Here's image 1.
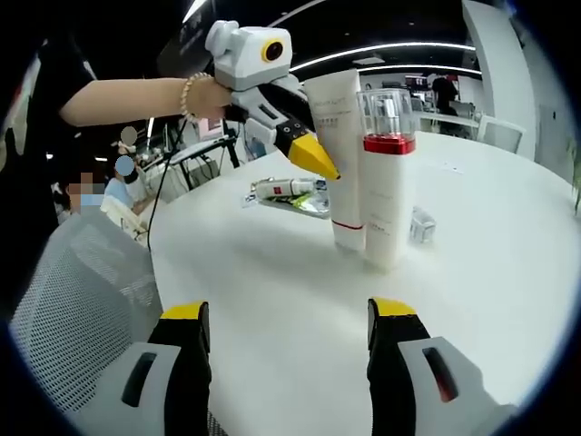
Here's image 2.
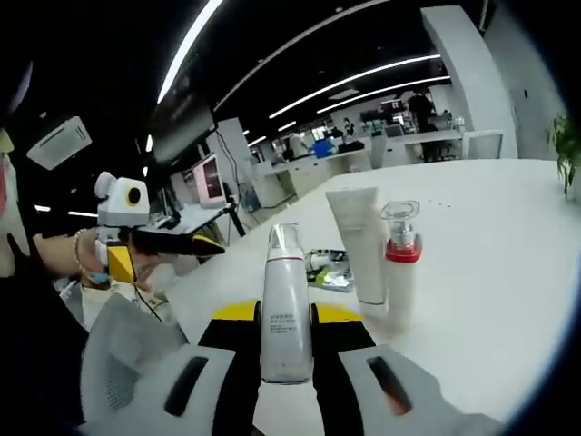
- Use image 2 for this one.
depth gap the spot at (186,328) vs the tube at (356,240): 132 mm
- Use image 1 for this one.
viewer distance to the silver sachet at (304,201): 338 mm
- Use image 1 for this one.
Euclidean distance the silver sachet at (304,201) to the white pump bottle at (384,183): 211 mm
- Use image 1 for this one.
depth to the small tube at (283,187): 367 mm
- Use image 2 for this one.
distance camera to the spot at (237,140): 4592 mm
